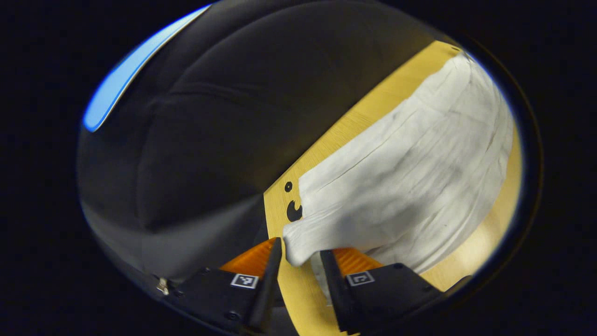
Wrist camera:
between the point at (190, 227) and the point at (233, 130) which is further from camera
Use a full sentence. Between the point at (190, 227) and the point at (233, 130), the object deeper in the scene is the point at (190, 227).
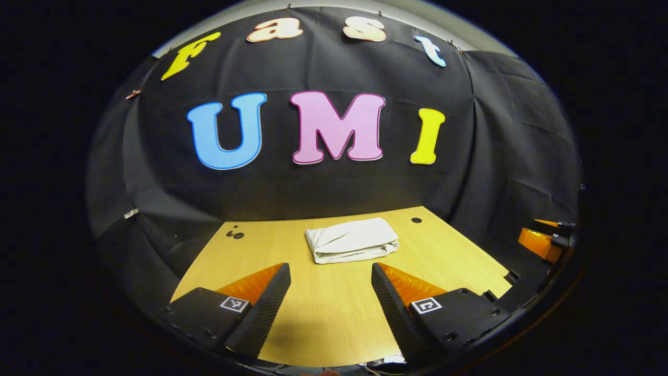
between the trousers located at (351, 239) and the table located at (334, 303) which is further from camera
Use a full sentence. Between the trousers located at (351, 239) and the table located at (334, 303), the object deeper in the scene is the trousers.
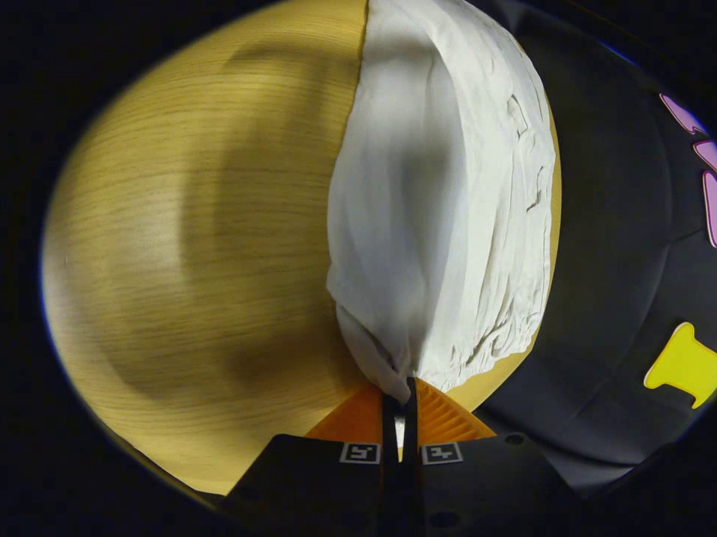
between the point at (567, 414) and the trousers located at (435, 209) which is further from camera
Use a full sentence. Between the point at (567, 414) and the trousers located at (435, 209), the object deeper in the scene is the point at (567, 414).
